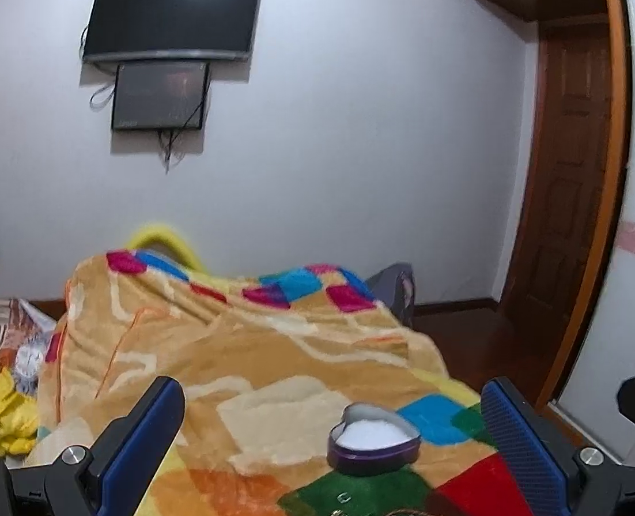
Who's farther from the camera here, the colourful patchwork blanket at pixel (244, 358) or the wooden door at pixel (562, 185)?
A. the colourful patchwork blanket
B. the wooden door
B
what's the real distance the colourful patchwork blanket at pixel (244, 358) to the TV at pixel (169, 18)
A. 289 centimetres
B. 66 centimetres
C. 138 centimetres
C
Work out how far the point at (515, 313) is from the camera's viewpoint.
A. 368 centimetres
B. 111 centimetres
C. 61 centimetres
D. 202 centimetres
D
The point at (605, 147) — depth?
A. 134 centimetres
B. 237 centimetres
A
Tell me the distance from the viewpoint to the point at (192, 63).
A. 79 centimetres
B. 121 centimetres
B
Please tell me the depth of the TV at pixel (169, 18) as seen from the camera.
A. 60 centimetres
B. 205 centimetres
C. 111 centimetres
C
